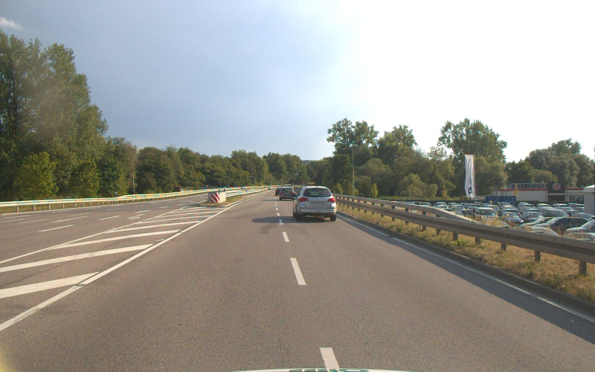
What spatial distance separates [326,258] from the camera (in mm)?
10757

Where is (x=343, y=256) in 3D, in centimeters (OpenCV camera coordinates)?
(91, 156, 1106)

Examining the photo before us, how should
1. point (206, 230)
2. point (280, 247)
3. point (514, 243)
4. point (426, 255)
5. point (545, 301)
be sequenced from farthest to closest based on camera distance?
point (206, 230), point (280, 247), point (426, 255), point (514, 243), point (545, 301)

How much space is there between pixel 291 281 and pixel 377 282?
140cm

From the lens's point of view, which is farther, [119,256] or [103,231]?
[103,231]

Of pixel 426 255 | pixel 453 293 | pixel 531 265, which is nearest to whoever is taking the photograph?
pixel 453 293

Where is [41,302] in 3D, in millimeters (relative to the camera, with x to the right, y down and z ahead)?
(-3381, 1480, 6492)

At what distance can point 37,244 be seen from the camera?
1361 centimetres

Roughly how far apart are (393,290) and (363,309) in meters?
1.27

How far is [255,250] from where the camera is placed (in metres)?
12.0

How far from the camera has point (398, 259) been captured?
10.7 m

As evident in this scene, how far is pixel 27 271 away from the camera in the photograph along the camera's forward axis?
8851mm

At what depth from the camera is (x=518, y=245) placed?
30.4 ft

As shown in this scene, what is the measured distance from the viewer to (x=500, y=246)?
1134cm

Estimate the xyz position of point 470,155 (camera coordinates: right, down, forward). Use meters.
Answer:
(16.68, -2.56, 49.53)

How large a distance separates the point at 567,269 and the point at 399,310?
150 inches

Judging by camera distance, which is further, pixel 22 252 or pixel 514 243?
pixel 22 252

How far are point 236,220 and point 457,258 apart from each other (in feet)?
41.6

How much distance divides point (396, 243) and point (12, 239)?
463 inches

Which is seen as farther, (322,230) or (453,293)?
(322,230)

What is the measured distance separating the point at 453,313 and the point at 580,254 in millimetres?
2645

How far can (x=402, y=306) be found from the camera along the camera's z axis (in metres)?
6.55

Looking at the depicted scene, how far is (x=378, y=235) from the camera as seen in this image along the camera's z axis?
1604cm
